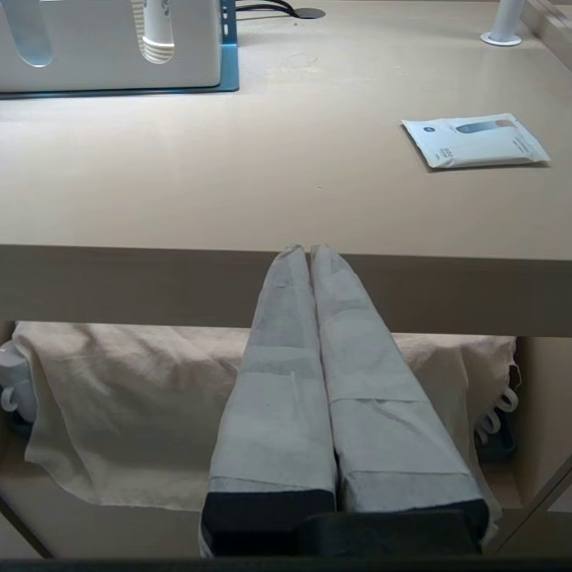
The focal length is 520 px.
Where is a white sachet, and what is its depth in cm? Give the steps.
Location: (459, 141)
Endpoints: (416, 144), (535, 137)
Apparent span = sqrt((535 - 416)^2 + (144 - 137)^2) = 119 px
Actual span: about 12.2 cm
Distance = focal length * actual span / apparent span = 520 * 12.2 / 119 = 53.3 cm
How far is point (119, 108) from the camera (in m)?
0.597
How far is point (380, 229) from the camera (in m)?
0.433
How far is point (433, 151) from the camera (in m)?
0.515
